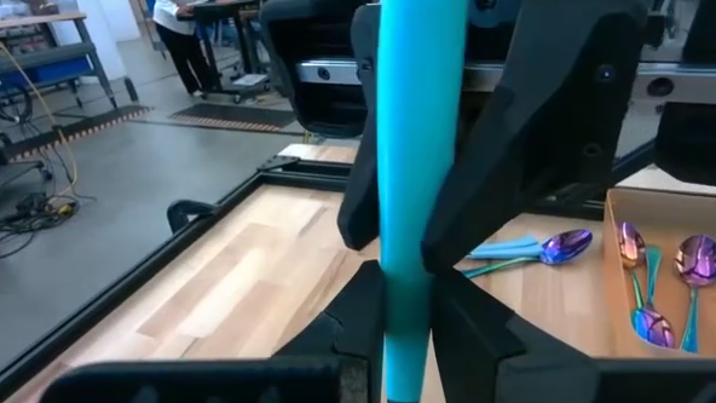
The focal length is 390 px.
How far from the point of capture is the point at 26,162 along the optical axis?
297.7 cm

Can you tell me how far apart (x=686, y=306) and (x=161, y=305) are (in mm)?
573

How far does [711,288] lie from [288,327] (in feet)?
1.481

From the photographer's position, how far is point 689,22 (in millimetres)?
106

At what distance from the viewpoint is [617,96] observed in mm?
101

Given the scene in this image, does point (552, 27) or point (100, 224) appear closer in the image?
point (552, 27)

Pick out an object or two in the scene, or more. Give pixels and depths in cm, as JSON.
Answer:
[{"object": "handle", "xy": [422, 133], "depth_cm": 8.5}]

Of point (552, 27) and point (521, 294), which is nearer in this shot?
point (552, 27)

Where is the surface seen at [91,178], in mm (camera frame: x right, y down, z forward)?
(-1932, -165, 2884)

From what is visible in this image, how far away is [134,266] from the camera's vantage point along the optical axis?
50.6cm

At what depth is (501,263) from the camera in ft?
1.528

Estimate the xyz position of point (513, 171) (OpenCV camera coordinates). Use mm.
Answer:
(39, -8, 98)

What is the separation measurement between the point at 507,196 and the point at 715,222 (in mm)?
531

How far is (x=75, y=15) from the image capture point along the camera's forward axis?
157.04 inches

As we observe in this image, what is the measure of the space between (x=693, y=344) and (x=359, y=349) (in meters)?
0.434

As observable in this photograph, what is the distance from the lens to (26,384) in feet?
1.271

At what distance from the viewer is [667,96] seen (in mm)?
110

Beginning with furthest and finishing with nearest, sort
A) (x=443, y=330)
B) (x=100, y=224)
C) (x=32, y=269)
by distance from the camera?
(x=100, y=224)
(x=32, y=269)
(x=443, y=330)
